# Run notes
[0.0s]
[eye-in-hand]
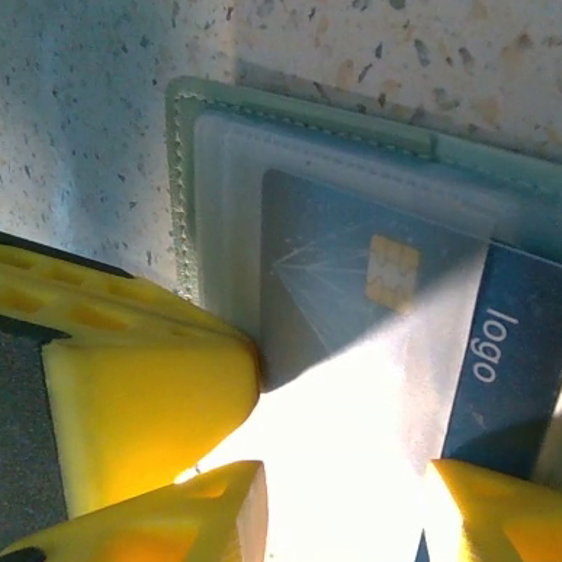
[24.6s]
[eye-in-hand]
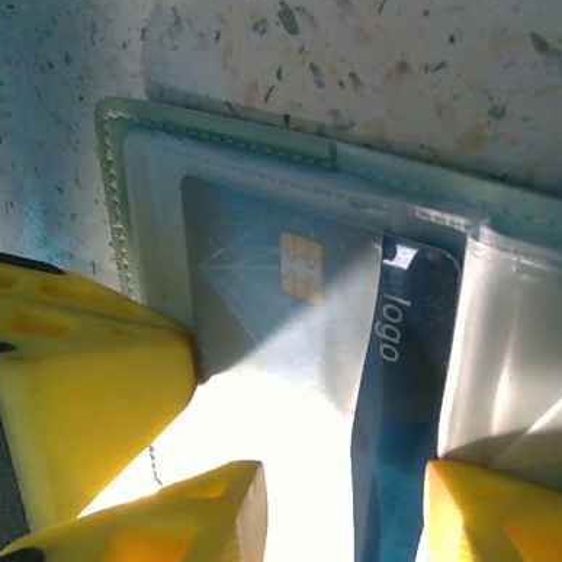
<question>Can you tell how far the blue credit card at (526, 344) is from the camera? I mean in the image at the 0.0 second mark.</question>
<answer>The depth is 7.7 cm.</answer>
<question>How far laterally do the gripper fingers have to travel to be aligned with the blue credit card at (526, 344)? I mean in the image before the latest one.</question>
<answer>It comes to 2.4 cm right.</answer>
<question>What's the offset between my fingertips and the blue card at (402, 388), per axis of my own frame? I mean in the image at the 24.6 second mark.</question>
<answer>Go 0.8 cm right, 1.8 cm up and 0.3 cm forward.</answer>
